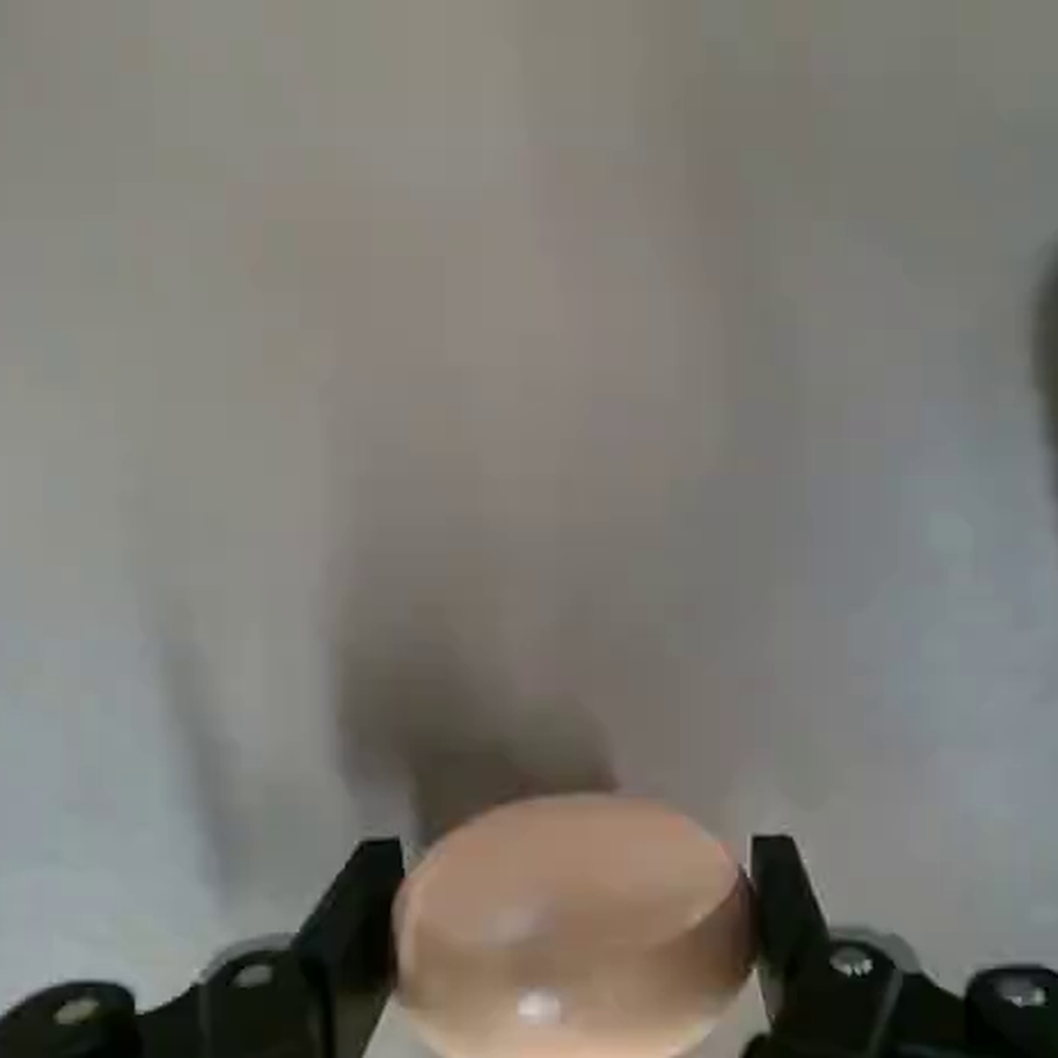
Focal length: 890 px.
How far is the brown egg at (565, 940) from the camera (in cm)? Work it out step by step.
Real size ≈ 5.1 cm
Opposite edges: (398, 940), (750, 940)
Size in the image = 750 - 398 = 352 px
Distance = focal length × real size / size in the image = 890 × 5.1 / 352 = 12.9 cm
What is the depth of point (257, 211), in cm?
15.6
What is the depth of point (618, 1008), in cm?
11.8
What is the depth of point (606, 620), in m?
0.174
